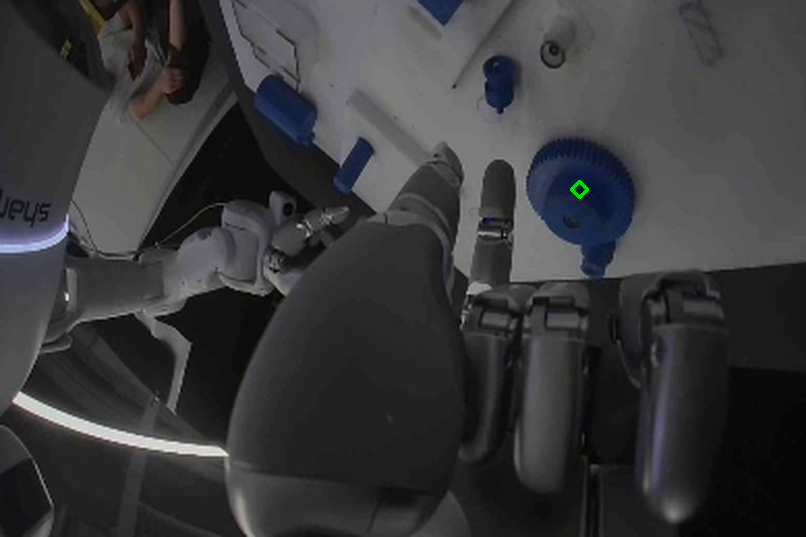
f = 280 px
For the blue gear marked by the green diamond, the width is 0.06m.
